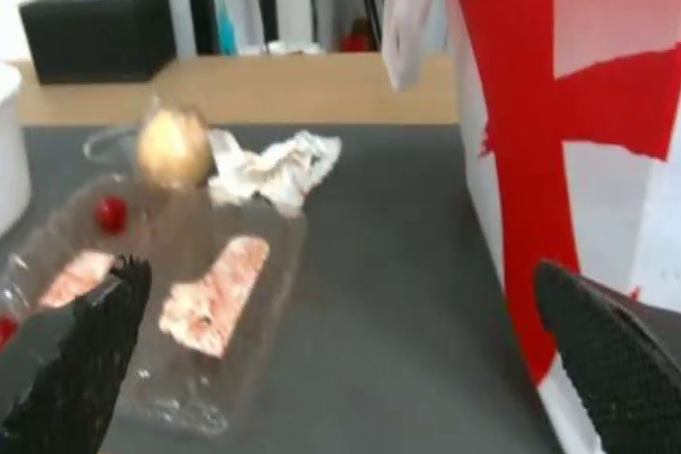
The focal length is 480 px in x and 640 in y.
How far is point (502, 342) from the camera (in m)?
0.314
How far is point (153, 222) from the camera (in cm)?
45.2
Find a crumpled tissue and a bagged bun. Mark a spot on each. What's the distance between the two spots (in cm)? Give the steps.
Crumpled tissue: at (270, 165), depth ~ 47.8 cm
Bagged bun: at (173, 149), depth ~ 48.2 cm
Offset in the image plane ~ 9.9 cm
Depth offset = 48.2 - 47.8 = 0.4 cm
Distance = sqrt(offset in the image plane**2 + depth offset**2) = sqrt(9.9**2 + 0.4**2) = 9.9 cm
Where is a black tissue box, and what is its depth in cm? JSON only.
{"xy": [97, 31], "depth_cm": 76.3}
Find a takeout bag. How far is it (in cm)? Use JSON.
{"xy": [621, 121], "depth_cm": 18.2}
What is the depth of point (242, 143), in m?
0.575
